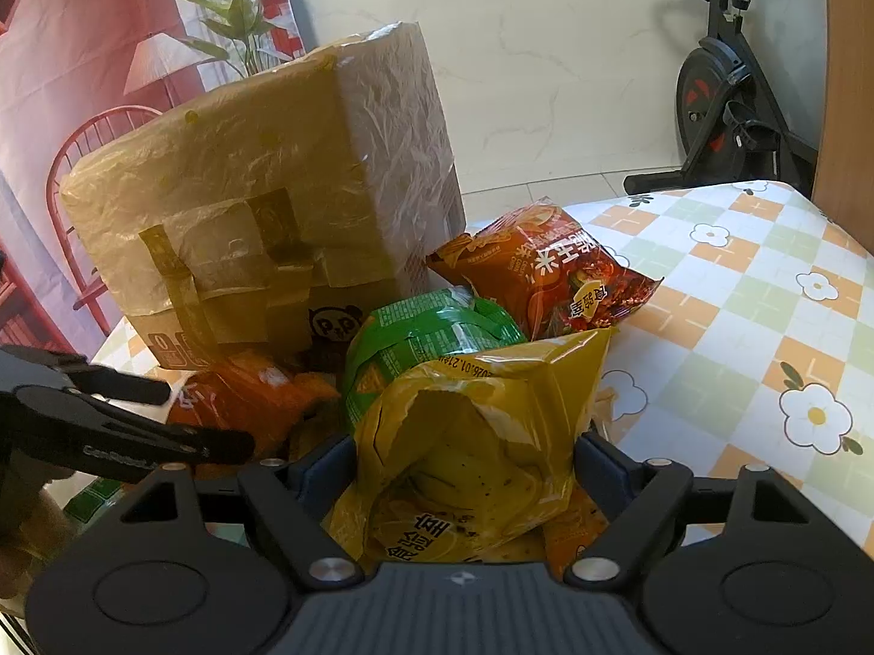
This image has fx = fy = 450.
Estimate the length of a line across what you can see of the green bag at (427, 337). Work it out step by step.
True size ≈ 9.3 cm
Edges: (343, 380), (494, 303)
Size in the image = √((494 − 343)² + (380 − 303)²) = 169 px
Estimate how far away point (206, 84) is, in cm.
88.7
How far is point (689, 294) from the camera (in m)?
0.315
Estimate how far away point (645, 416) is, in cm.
24.9
